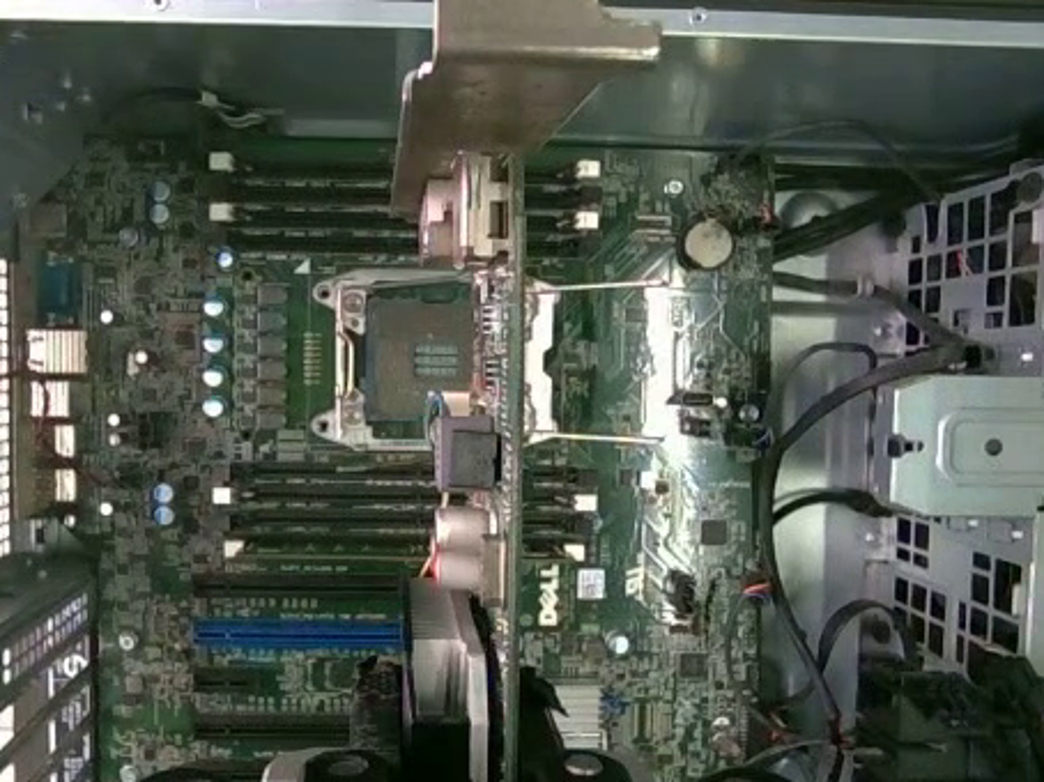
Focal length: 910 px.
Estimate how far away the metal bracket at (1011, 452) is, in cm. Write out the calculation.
Actual size: about 4.7 cm
Edges: (1011, 378), (1011, 516)
Size in the image = 516 - 378 = 138 px
Depth = focal length * actual size / size in the image = 910 * 4.7 / 138 = 31.0 cm
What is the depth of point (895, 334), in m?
0.392
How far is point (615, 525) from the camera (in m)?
0.385
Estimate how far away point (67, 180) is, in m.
0.367
